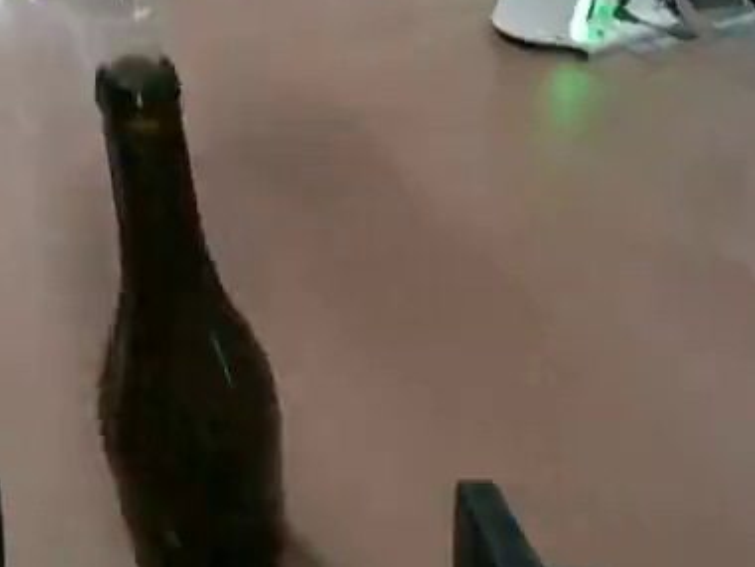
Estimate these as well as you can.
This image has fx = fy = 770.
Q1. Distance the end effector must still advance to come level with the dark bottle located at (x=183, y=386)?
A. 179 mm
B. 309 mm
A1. A

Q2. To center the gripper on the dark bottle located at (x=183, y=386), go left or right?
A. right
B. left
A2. B

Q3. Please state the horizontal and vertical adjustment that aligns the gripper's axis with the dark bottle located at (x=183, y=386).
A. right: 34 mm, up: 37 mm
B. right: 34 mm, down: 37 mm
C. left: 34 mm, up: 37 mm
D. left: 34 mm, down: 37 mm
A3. D

